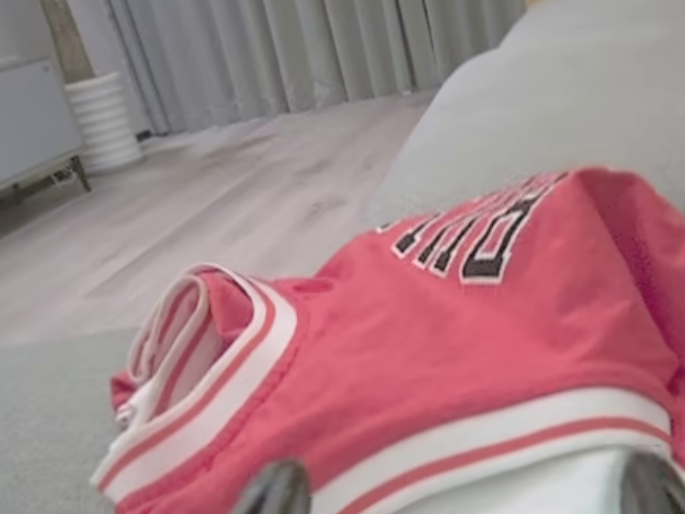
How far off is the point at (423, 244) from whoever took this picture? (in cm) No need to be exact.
31 cm.
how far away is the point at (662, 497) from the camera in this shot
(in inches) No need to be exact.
3 in.
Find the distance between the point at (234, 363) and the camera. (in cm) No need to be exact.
27 cm.
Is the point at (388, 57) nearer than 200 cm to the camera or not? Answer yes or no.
No.
